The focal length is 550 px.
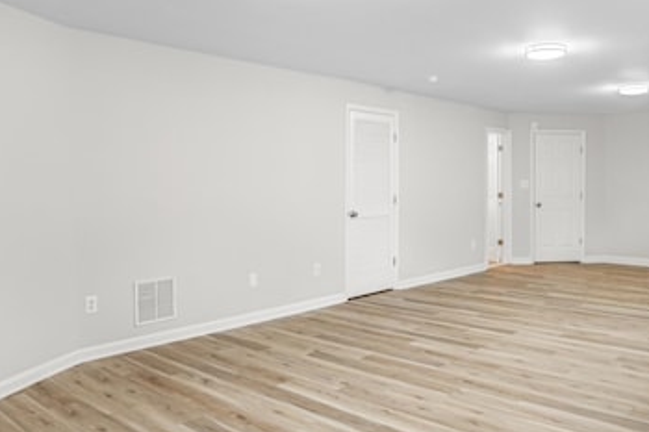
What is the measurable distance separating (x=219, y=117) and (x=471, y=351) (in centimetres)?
287

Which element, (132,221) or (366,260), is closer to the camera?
(132,221)

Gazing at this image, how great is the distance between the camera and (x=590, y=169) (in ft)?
28.0

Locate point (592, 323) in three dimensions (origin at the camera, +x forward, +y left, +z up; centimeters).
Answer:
(491, -248, -99)

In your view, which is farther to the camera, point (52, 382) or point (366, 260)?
point (366, 260)

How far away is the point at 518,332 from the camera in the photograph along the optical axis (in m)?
4.69

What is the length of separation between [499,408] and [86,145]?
10.9 feet

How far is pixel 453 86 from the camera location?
620cm

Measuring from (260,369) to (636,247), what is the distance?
696 centimetres

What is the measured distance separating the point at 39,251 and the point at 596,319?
4.65 meters

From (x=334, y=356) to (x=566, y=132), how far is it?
624cm

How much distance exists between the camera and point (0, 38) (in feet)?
11.7

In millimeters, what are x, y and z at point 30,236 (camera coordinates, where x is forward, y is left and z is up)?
(3778, 1868, -125)

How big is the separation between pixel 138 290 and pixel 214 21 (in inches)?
83.6

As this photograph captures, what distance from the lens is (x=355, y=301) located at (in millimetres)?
6086

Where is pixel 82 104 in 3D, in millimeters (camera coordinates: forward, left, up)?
(4143, 1714, 805)

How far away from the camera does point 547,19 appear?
3606 mm

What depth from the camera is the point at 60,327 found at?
404cm

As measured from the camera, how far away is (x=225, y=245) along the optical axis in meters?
4.97

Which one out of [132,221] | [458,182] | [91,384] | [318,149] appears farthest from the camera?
[458,182]

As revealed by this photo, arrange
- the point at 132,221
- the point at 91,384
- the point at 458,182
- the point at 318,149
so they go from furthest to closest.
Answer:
the point at 458,182 > the point at 318,149 > the point at 132,221 > the point at 91,384

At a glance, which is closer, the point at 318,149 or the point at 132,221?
the point at 132,221

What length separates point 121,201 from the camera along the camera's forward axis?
14.3 feet
